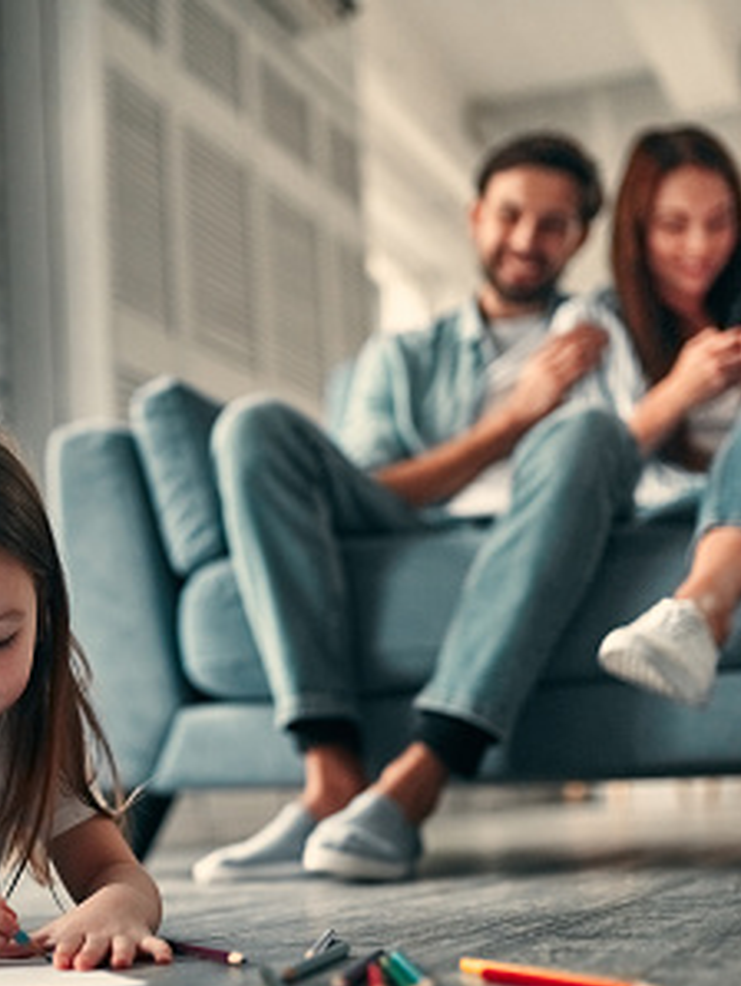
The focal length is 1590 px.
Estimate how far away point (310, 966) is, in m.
0.90
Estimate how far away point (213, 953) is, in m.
1.00
